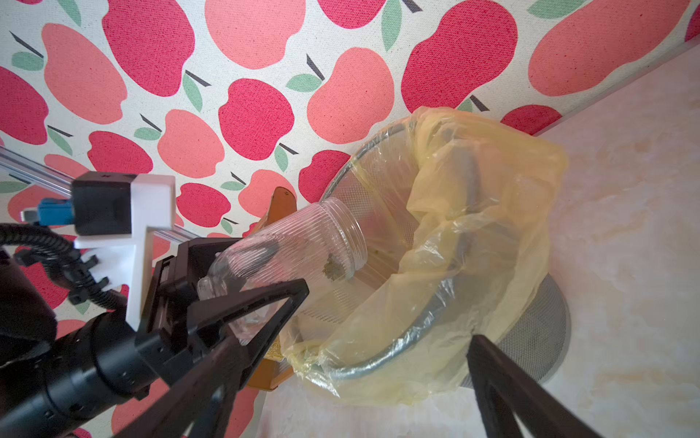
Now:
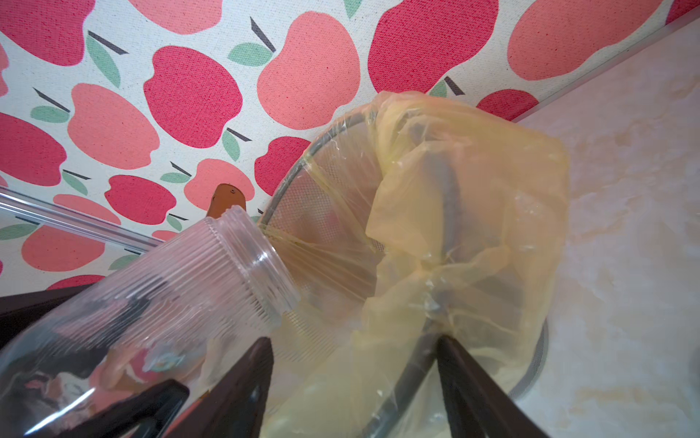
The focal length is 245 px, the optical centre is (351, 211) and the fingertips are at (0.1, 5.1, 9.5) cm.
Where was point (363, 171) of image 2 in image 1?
[400, 172]
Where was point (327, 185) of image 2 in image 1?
[369, 185]
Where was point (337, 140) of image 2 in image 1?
[379, 146]
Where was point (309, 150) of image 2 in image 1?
[356, 155]
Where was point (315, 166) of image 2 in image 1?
[360, 168]
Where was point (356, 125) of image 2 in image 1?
[397, 133]
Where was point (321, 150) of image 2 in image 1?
[365, 154]
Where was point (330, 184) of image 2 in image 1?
[371, 184]
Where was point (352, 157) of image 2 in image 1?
[391, 160]
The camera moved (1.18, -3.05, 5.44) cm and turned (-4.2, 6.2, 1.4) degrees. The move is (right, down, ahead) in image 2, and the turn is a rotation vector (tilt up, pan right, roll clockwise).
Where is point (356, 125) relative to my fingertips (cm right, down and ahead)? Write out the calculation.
Match in image 1: (397, 133)
Lens distortion: small, but non-square pixels can throw off triangulation
Depth by eye ≈ 22.7 cm
Right of the camera ≈ 0.4 cm
Down from the camera ≈ -7.5 cm
Offset = (right, down, depth) − fingertips = (0.4, -7.5, 22.7) − (0.1, 5.1, 9.5) = (0.3, -12.6, 13.2) cm
Would the fingertips close on that exact spot? no
